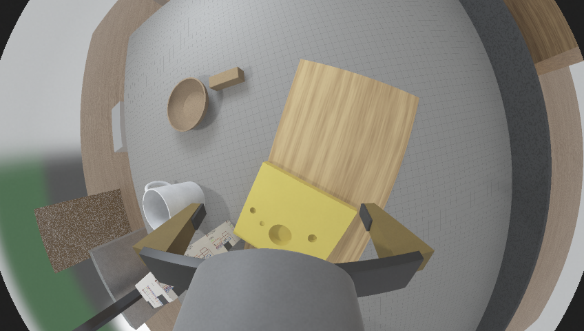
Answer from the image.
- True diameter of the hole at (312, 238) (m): 0.02 m
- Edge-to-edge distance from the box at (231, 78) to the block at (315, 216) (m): 0.18 m
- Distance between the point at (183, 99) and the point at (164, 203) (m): 0.26 m
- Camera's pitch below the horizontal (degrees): 76°
